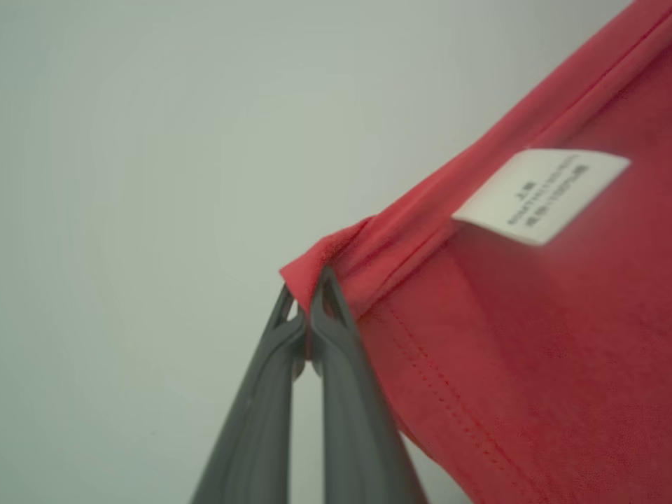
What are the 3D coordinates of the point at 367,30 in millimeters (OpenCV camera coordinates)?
(37, -265, 415)

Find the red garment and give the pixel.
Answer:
(590,350)

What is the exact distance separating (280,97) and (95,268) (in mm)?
296

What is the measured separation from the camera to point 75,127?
357 millimetres

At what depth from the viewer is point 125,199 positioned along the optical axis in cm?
37.2

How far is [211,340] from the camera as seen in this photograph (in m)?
0.401

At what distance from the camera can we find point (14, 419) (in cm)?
34.6

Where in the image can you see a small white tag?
(541,194)

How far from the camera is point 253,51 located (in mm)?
391

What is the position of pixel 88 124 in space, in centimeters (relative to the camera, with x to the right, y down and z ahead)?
(-28.3, -14.8, 36.1)

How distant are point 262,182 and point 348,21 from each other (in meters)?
0.218

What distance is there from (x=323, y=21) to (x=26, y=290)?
0.471m

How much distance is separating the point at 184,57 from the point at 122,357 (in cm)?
36.2

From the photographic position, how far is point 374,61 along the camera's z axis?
0.417 m

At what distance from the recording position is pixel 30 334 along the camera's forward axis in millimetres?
349

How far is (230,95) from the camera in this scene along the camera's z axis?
39.0cm
